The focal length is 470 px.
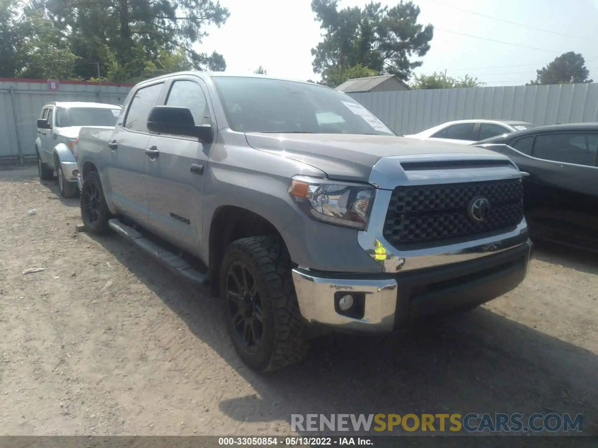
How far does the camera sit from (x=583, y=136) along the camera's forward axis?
4.91 m

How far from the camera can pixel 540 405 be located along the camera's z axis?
105 inches

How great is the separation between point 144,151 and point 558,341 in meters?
3.59

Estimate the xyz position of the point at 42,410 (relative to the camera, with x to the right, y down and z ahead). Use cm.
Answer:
(-144, 104, 264)

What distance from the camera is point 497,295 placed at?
2.84 metres

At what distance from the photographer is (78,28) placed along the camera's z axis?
2850 centimetres

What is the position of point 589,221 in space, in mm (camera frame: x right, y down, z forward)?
(2859, -23, 4648)

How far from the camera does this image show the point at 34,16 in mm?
22766

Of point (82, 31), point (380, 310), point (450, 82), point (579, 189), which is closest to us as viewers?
point (380, 310)

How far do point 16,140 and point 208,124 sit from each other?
47.1 ft

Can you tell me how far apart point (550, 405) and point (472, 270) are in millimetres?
906

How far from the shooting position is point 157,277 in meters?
4.66

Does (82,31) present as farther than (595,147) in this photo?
Yes

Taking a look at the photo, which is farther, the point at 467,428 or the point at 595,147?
the point at 595,147

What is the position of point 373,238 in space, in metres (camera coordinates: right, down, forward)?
(0.36, 0.07, 2.29)

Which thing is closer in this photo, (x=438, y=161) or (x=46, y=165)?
(x=438, y=161)

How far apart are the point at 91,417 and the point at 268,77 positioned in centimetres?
282

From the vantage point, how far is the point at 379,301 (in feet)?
7.48

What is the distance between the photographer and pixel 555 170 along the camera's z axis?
4973mm

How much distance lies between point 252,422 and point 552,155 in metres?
4.36

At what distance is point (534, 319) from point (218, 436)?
264 cm

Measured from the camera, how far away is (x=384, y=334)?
2.46m

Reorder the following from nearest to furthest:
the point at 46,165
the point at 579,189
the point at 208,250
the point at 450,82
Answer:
the point at 208,250, the point at 579,189, the point at 46,165, the point at 450,82
